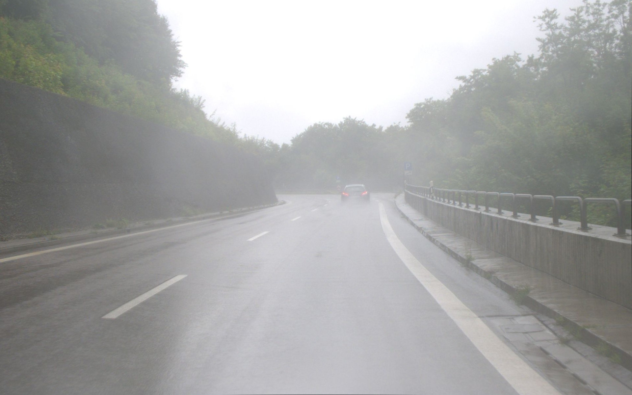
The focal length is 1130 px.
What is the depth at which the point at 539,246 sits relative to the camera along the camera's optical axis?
1732 cm

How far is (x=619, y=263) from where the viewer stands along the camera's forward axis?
1224 cm

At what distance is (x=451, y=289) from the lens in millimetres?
15971

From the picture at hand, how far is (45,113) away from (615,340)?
26.9 m

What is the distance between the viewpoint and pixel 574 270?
14.8 meters

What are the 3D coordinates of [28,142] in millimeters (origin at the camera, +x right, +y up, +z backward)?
(-7924, 1411, -31348)

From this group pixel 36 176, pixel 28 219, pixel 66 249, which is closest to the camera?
pixel 66 249

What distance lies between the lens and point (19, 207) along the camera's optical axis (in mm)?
28604

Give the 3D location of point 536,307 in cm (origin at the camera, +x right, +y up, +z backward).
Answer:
(270, -137, -1364)

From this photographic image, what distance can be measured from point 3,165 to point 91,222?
21.4 ft

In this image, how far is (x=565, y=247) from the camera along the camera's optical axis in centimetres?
1539

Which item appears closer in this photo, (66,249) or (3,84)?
(66,249)

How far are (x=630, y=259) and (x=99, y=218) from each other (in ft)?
85.3

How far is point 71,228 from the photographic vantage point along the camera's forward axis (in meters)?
32.3

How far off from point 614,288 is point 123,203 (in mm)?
29804

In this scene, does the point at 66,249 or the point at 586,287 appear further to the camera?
the point at 66,249

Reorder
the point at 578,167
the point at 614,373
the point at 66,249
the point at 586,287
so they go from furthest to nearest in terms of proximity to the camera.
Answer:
1. the point at 578,167
2. the point at 66,249
3. the point at 586,287
4. the point at 614,373

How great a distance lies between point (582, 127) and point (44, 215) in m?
31.9

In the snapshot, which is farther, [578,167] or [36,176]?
[578,167]

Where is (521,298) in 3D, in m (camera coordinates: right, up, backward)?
(2.58, -1.29, -13.99)

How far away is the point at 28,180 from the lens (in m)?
30.2

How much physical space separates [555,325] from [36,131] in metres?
23.5

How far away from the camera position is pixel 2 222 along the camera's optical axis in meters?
27.0
